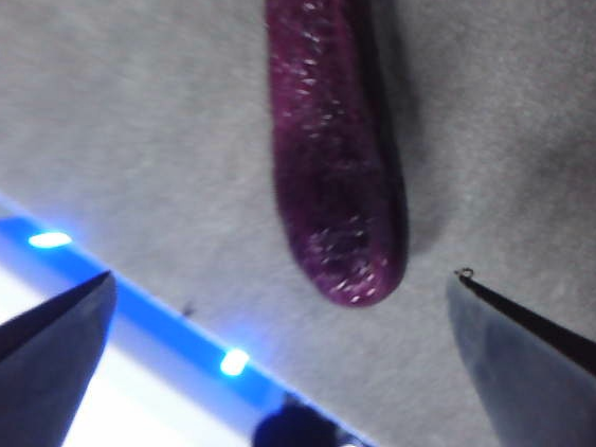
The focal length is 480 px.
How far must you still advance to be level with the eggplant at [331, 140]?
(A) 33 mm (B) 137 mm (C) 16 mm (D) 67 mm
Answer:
(A) 33 mm
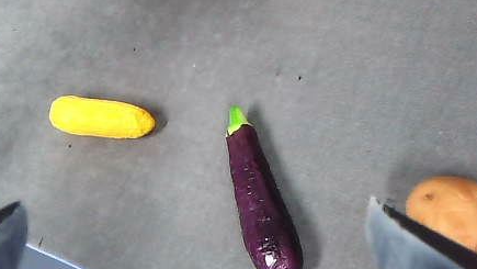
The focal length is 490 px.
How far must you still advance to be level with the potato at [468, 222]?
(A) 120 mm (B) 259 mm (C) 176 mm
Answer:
(C) 176 mm
